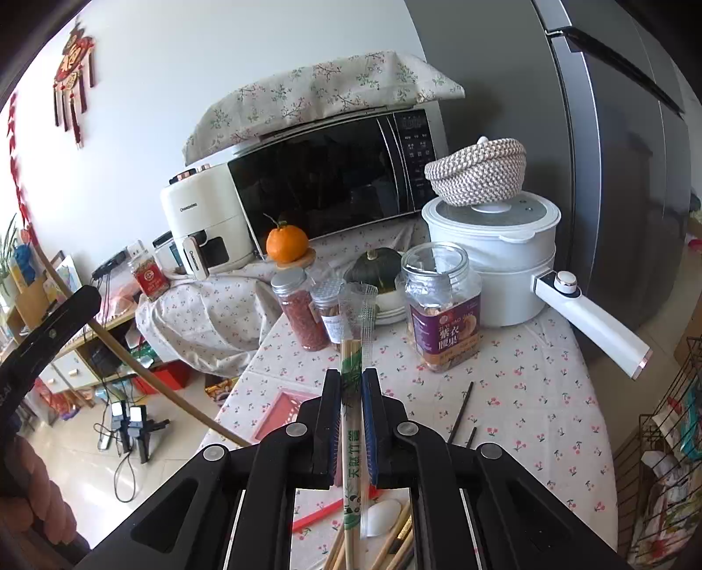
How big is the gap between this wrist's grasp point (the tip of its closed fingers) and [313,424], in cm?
4.6

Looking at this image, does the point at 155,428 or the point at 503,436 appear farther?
the point at 155,428

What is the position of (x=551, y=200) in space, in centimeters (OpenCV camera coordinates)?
(40.0, -21.9, 40.5)

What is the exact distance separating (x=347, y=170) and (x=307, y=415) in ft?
1.76

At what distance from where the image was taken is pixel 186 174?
1.864 feet

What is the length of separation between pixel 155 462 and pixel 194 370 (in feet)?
1.50

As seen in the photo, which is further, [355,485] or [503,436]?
[503,436]

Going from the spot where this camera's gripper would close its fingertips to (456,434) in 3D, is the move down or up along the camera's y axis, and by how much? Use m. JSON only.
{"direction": "down", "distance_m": 0.118}

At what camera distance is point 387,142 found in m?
0.48

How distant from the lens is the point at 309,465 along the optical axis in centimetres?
6.9

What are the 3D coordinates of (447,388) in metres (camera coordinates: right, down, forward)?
(0.131, 0.111, 0.348)

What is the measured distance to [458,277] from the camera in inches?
11.65

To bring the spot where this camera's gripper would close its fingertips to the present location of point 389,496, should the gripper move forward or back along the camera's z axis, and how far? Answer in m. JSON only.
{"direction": "forward", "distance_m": 0.118}

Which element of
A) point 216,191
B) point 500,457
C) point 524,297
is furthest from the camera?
point 216,191

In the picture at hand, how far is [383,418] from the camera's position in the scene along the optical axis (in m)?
0.09

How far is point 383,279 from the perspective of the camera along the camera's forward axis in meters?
0.45

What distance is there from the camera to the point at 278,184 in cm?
51.3

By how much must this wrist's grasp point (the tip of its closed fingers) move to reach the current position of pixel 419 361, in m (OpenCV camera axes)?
(0.100, 0.044, 0.269)

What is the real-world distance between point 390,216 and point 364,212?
2.40 inches

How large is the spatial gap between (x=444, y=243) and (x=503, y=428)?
25.3cm

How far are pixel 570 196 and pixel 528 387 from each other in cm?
35.8

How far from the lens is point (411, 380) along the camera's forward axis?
1.231ft

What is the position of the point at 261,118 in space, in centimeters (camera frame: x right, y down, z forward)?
(-17.7, -37.0, 40.8)

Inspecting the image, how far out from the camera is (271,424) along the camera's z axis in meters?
0.27

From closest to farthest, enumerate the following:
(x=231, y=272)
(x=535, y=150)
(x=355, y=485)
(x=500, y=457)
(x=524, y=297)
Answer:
1. (x=500, y=457)
2. (x=355, y=485)
3. (x=524, y=297)
4. (x=535, y=150)
5. (x=231, y=272)

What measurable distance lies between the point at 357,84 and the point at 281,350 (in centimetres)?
55.1

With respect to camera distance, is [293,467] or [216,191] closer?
[293,467]
